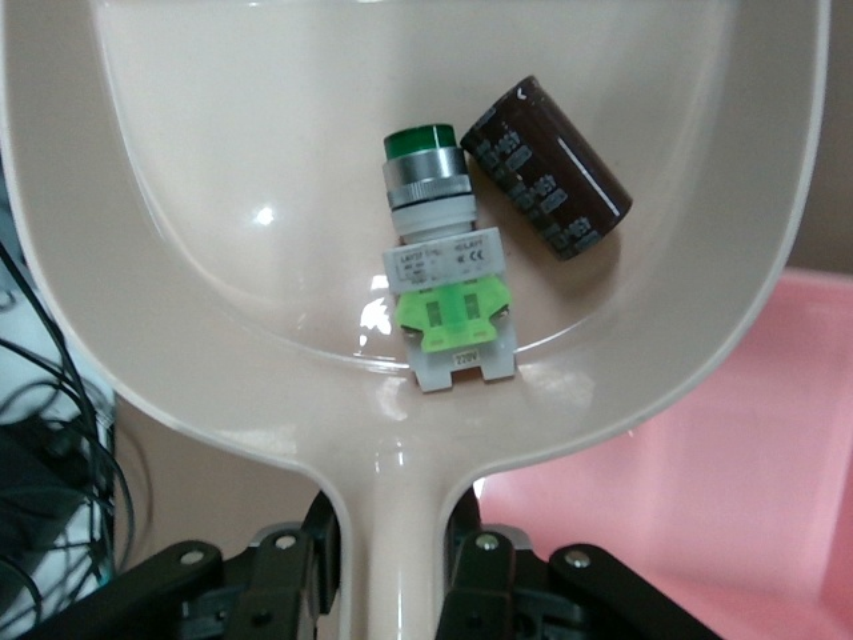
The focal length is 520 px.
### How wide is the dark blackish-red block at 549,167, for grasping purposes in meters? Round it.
About 0.03 m.

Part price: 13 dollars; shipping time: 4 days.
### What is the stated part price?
13 dollars

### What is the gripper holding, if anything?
A handle of a beige pan-like object

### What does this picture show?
A robot gripper holds a glossy beige pan-like object containing a green-capped electrical part and a dark brown cylinder, with a pink surface and black cables nearby.

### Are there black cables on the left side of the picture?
Yes, there are

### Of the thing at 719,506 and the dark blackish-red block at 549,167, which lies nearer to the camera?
The closer one is the dark blackish-red block.

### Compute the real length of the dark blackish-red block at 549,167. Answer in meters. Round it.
0.06 m end to end.

